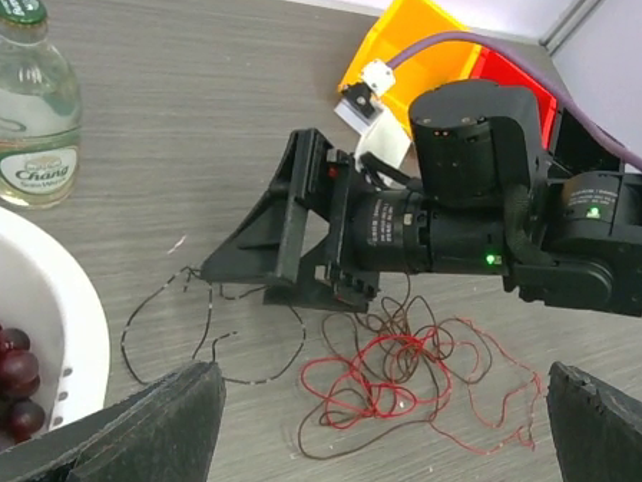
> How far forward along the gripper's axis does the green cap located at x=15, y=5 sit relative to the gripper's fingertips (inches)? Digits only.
9.6
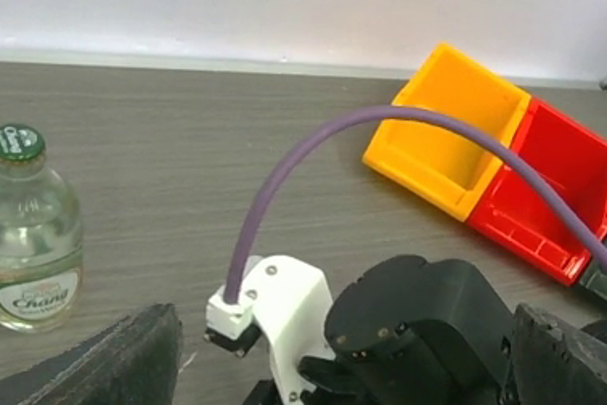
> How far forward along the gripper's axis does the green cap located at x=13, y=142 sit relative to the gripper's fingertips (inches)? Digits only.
6.9
